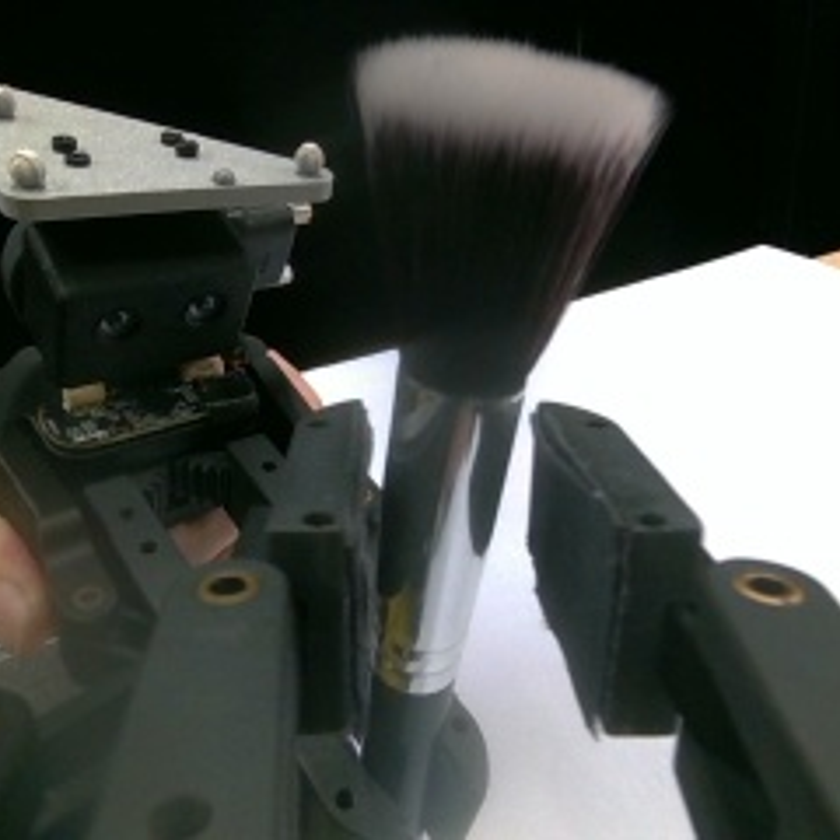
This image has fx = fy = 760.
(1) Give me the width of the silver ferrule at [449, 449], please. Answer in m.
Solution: About 0.014 m.
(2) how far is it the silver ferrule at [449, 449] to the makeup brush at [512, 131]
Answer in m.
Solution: About 0.036 m.
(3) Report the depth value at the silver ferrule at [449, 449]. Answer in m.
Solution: About 0.091 m.
